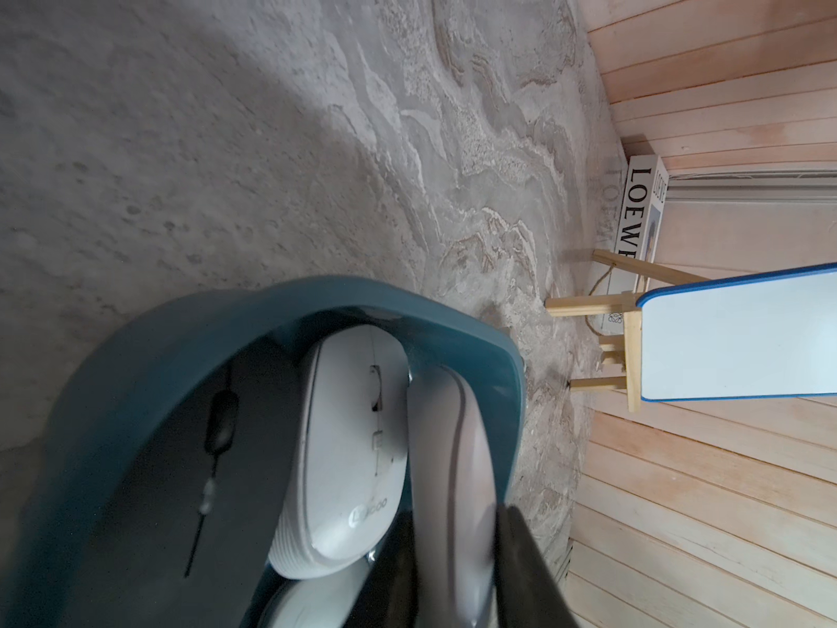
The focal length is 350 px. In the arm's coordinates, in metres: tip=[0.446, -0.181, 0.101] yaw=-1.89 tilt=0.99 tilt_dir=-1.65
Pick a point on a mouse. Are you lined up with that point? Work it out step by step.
Mouse: pixel (348, 476)
Spot straight below the gripper: (326, 448)
Error right in the image ≈ 0.005 m
Error up in the image ≈ -0.013 m
Image right, in the arm's axes = (cos(yaw), sin(yaw)) = (cos(-1.89), sin(-1.89)) = (-0.314, -0.949)
Image up, in the arm's axes = (-sin(yaw), cos(yaw)) = (0.949, -0.314)
Move = error right × image right + error up × image up = 0.005 × (-0.314, -0.949) + (-0.013) × (0.949, -0.314) = (-0.014, -0.001) m
Target = tip + move = (0.446, -0.181) + (-0.014, -0.001) = (0.432, -0.182) m
Distance to move = √((-0.014)² + (-0.001)²) = 0.014 m
Lined up (within 0.02 m)? 0.014 < 0.02, so yes
